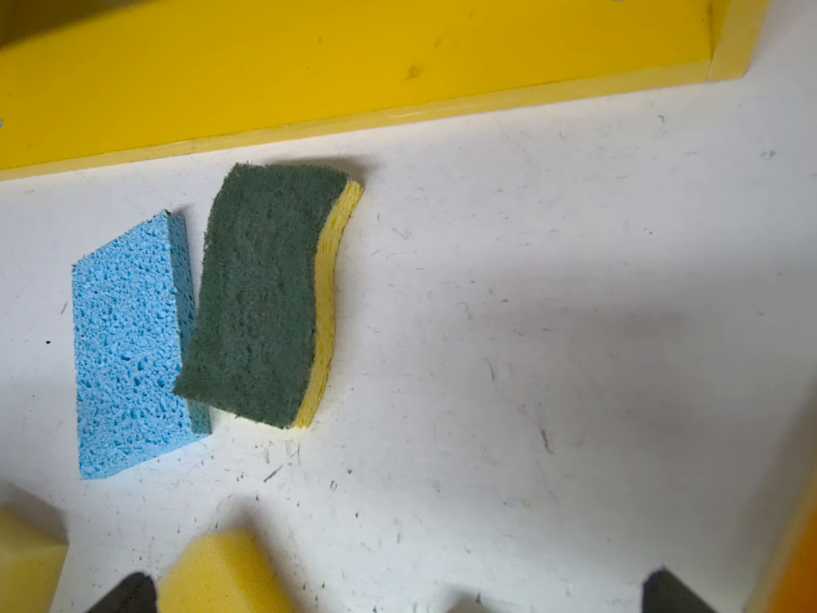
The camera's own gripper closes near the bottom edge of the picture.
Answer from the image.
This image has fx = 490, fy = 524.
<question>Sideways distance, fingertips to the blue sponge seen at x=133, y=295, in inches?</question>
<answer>left: 5.7</answer>
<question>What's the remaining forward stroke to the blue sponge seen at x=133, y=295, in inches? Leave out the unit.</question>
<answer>7.0</answer>
